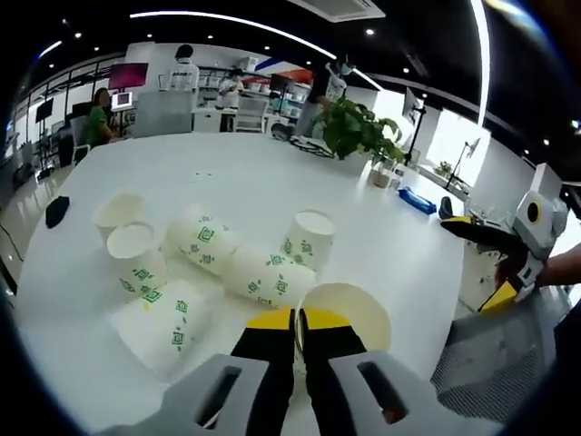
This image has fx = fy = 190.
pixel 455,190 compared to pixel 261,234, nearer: Pixel 261,234.
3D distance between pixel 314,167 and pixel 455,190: 307.0 centimetres.
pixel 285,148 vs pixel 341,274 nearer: Pixel 341,274.
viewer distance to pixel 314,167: 71.7 centimetres.
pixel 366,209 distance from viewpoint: 50.3 centimetres.
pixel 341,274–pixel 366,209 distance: 28.0 centimetres.
